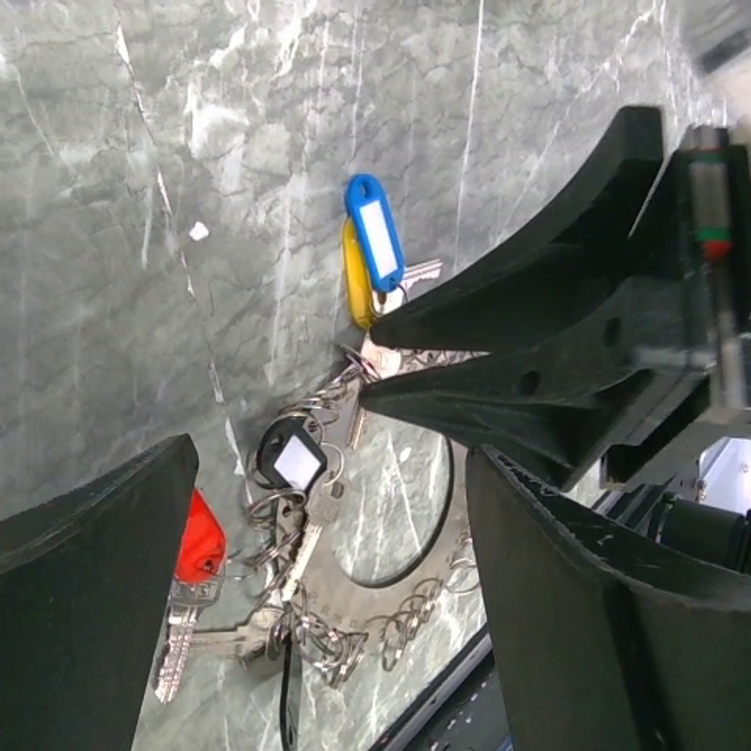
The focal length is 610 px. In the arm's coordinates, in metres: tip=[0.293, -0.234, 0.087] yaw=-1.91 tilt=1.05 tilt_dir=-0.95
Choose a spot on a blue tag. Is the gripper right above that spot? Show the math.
Blue tag: pixel (370, 210)
Where the gripper would land: (173, 416)
Error right in the image ~ 0.082 m
Error up in the image ~ 0.077 m
Image right, in the arm's axes = (cos(yaw), sin(yaw)) = (cos(-1.91), sin(-1.91)) = (-0.333, -0.943)
Image up, in the arm's axes = (-sin(yaw), cos(yaw)) = (0.943, -0.333)
Move = error right * image right + error up * image up = 0.082 * (-0.333, -0.943) + 0.077 * (0.943, -0.333) = (0.045, -0.103) m
New position = tip + move = (0.293, -0.234) + (0.045, -0.103) = (0.338, -0.337) m
Distance to move = sqrt(0.045**2 + (-0.103)**2) = 0.112 m
Lined up (within 0.02 m)? 0.112 >= 0.02, so no
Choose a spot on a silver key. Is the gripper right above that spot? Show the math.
Silver key: pixel (188, 598)
Where the gripper would land: (173, 416)
Error right in the image ~ 0.006 m
Error up in the image ~ -0.066 m
Image right, in the arm's axes = (cos(yaw), sin(yaw)) = (cos(-1.91), sin(-1.91)) = (-0.333, -0.943)
Image up, in the arm's axes = (-sin(yaw), cos(yaw)) = (0.943, -0.333)
Move = error right * image right + error up * image up = 0.006 * (-0.333, -0.943) + (-0.066) * (0.943, -0.333) = (-0.064, 0.016) m
New position = tip + move = (0.293, -0.234) + (-0.064, 0.016) = (0.229, -0.218) m
Distance to move = sqrt((-0.064)**2 + 0.016**2) = 0.066 m
Lined up (within 0.02 m)? 0.066 >= 0.02, so no
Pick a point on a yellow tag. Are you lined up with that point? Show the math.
Yellow tag: pixel (359, 285)
Where the gripper would land: (173, 416)
Error right in the image ~ 0.082 m
Error up in the image ~ 0.047 m
Image right, in the arm's axes = (cos(yaw), sin(yaw)) = (cos(-1.91), sin(-1.91)) = (-0.333, -0.943)
Image up, in the arm's axes = (-sin(yaw), cos(yaw)) = (0.943, -0.333)
Move = error right * image right + error up * image up = 0.082 * (-0.333, -0.943) + 0.047 * (0.943, -0.333) = (0.017, -0.093) m
New position = tip + move = (0.293, -0.234) + (0.017, -0.093) = (0.310, -0.327) m
Distance to move = sqrt(0.017**2 + (-0.093)**2) = 0.095 m
Lined up (within 0.02 m)? 0.095 >= 0.02, so no
